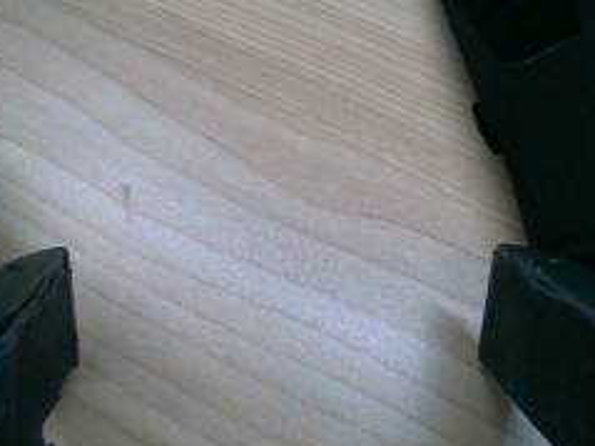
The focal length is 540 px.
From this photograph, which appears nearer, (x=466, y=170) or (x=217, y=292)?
(x=217, y=292)

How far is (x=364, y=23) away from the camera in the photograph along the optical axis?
0.154 m

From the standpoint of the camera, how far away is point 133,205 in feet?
0.383

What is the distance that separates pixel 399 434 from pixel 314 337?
0.075 feet

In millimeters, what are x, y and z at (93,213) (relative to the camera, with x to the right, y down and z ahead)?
(-45, -2, 115)

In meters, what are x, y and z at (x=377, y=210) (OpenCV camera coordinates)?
(0.017, -0.003, 0.123)

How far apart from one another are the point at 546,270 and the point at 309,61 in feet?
0.282

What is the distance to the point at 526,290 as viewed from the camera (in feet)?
0.269

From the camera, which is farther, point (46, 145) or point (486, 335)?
point (46, 145)

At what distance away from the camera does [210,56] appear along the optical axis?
0.142 m

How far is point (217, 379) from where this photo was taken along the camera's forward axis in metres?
0.100

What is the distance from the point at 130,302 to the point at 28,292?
38 mm

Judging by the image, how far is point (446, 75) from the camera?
147 millimetres

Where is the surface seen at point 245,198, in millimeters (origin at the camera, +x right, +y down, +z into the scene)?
(-12, -6, 121)

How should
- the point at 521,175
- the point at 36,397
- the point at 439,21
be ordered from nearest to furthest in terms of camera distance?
the point at 36,397 → the point at 521,175 → the point at 439,21

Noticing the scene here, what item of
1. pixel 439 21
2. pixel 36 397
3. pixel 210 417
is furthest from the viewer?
pixel 439 21

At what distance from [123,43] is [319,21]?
54 millimetres

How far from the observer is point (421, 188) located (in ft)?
0.417

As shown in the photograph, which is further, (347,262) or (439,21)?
(439,21)

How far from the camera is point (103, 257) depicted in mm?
109

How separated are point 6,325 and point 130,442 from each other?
4.1 cm

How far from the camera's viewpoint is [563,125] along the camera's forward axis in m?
0.119
